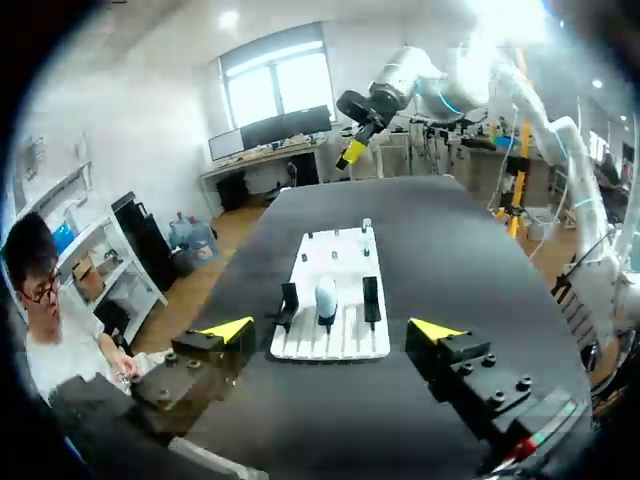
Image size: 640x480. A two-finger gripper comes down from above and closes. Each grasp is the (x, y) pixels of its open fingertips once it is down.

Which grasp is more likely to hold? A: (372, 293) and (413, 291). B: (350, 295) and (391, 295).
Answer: B

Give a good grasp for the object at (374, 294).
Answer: [[356, 309], [386, 306]]

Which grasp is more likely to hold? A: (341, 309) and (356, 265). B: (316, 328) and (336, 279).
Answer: B

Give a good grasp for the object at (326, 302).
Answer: [[311, 305], [343, 305]]

